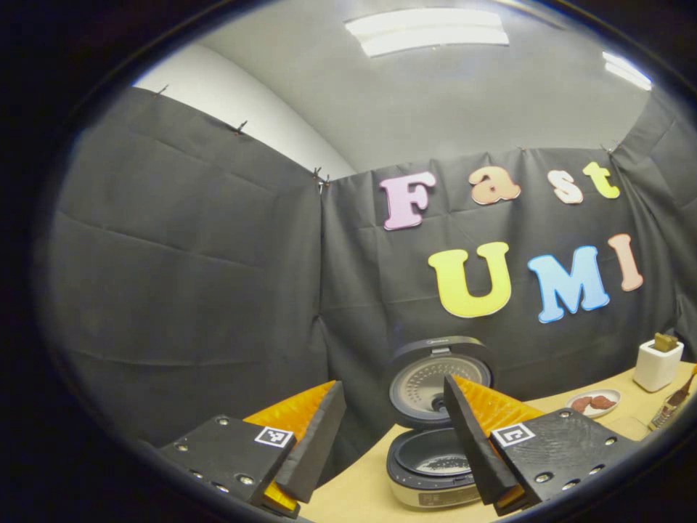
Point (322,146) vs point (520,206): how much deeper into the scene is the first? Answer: 1750 mm
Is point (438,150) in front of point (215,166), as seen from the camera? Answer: No
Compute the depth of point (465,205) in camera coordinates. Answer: 987 mm
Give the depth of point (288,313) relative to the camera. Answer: 977 mm
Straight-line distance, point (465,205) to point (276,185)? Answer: 957 mm
